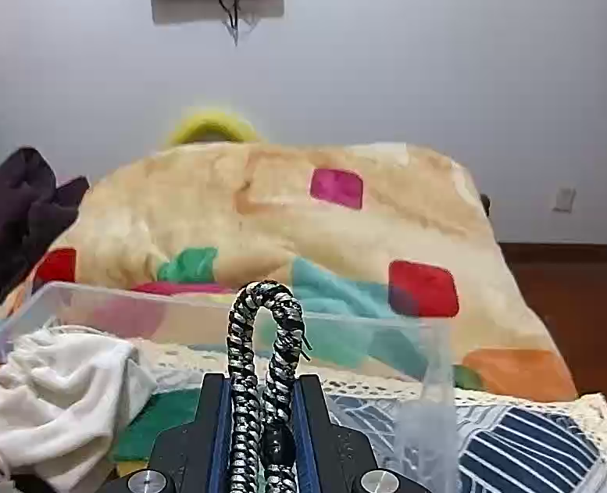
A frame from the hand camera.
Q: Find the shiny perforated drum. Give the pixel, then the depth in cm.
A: This photo doesn't show any shiny perforated drum.
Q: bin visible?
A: Yes
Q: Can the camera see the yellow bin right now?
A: No
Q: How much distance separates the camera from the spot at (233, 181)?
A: The distance from the camera to the spot at (233, 181) comes out to 76.8 centimeters.
